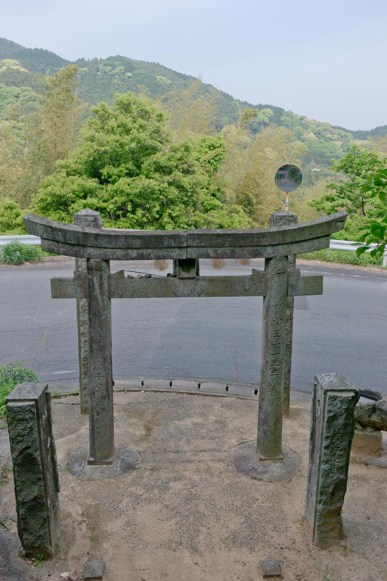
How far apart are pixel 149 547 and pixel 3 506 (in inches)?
53.4

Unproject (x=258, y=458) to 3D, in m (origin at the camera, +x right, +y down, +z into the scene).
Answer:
(0.65, 1.68, 4.79)

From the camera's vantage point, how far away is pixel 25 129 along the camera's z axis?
32.5m

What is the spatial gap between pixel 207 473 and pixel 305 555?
1238 mm

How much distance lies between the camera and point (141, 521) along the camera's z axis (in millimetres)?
3980

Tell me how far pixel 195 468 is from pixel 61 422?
5.82 feet

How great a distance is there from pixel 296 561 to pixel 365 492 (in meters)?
1.18

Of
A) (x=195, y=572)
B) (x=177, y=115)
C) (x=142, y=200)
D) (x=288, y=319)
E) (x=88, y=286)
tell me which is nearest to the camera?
(x=195, y=572)

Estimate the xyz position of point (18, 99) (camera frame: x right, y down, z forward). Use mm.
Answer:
(-15490, -16947, 42688)

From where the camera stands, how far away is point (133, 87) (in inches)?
2317

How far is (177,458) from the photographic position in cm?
486

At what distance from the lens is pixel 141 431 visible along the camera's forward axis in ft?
17.6

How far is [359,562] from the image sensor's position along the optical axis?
3.58m

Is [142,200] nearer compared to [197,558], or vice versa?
[197,558]

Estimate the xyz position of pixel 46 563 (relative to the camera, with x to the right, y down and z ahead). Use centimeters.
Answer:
(-107, 200, 352)

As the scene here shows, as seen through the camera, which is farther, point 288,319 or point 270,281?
point 288,319

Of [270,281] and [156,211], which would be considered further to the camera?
[156,211]

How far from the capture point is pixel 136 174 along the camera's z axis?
50.8 ft

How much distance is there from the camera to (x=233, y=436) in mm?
5301

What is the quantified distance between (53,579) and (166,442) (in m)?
1.95

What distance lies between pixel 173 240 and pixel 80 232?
808mm

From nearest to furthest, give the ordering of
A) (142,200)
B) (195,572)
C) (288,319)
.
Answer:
(195,572) < (288,319) < (142,200)

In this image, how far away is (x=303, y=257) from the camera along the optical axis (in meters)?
15.3
